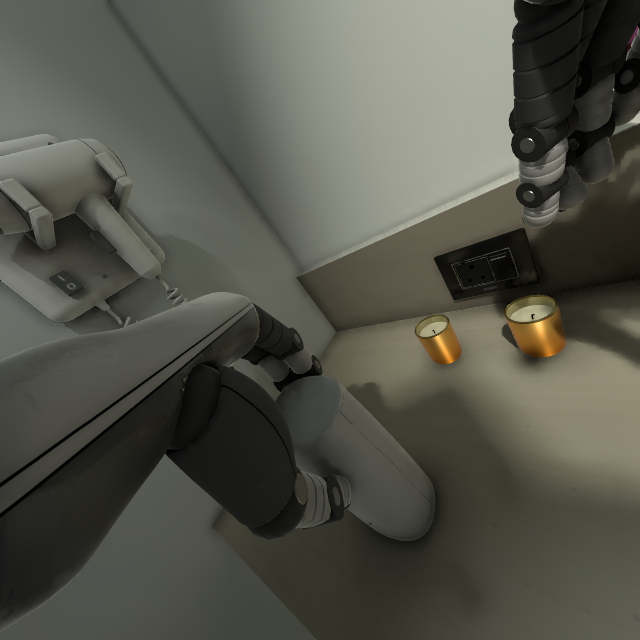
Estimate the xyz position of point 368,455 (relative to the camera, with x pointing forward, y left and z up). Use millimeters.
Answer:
(195, -36, -102)

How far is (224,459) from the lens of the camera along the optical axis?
93mm

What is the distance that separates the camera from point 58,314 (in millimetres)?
312

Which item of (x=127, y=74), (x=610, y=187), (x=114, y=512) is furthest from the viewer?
(x=127, y=74)

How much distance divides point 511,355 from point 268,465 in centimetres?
36.0

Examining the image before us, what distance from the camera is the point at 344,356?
57.1 centimetres

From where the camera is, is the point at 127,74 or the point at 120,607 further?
the point at 127,74

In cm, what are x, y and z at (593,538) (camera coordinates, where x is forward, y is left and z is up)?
(19.0, -20.0, -16.0)

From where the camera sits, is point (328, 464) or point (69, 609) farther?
point (69, 609)

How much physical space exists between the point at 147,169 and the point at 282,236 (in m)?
0.266

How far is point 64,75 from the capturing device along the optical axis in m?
0.379

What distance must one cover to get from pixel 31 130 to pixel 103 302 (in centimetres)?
24.7

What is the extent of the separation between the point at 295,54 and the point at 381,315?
44.8cm

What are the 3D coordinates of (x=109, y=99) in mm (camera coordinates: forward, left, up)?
(413, 335, 351)

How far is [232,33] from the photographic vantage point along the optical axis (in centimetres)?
38.0

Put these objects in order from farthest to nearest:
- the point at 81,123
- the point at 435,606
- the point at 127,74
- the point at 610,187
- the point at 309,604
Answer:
the point at 127,74 → the point at 81,123 → the point at 610,187 → the point at 309,604 → the point at 435,606

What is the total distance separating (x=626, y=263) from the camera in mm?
315

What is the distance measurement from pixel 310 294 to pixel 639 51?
1.761 feet

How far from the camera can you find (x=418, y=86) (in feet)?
1.058

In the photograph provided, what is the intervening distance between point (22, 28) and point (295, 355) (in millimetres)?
593

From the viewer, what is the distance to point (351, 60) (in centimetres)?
33.6

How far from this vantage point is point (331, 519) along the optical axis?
14.9cm
